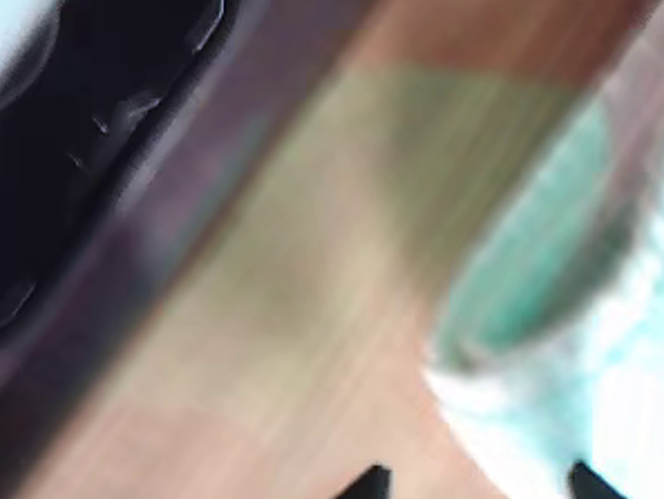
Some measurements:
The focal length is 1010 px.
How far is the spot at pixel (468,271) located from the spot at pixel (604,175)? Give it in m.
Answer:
About 0.025 m.
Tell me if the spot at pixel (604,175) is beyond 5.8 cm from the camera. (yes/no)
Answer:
Yes
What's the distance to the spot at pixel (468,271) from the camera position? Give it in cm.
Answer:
Looks like 15.0 cm.
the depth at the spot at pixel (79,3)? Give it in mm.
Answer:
Roughly 139 mm.
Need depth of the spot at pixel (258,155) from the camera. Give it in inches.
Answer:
About 5.6 in from the camera.
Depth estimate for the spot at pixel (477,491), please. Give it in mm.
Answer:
Roughly 154 mm.
